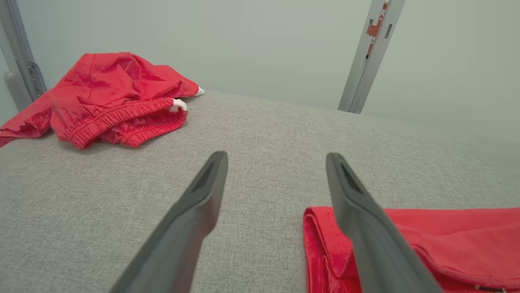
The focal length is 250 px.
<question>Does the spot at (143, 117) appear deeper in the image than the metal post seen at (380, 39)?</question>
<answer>Nope.</answer>
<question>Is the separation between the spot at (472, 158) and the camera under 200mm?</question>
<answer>Nope.</answer>
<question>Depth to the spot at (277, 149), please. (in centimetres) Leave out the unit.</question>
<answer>31</answer>
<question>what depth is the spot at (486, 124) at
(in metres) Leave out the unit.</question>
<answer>0.74</answer>
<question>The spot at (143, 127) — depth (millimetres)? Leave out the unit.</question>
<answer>297</answer>
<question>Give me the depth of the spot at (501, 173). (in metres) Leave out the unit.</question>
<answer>0.33</answer>
